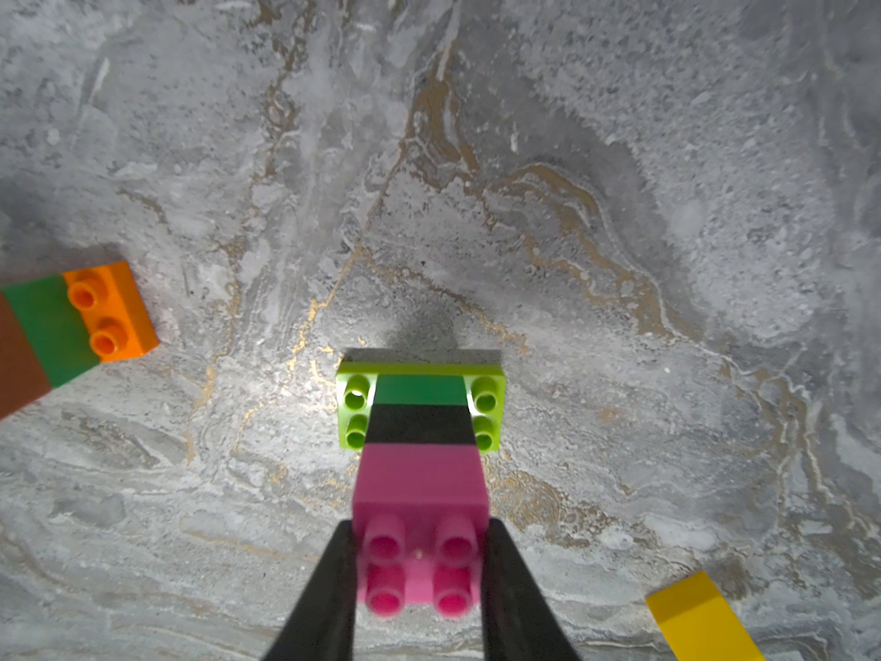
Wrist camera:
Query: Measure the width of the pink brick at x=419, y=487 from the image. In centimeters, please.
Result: Close to 2.9 centimeters.
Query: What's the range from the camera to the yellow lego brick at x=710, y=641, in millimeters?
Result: Depth: 171 millimeters.
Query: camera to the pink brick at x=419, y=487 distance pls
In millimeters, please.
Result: 85 millimeters, roughly.
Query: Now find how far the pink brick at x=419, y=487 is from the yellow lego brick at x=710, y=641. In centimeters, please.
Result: Looks like 18.6 centimeters.
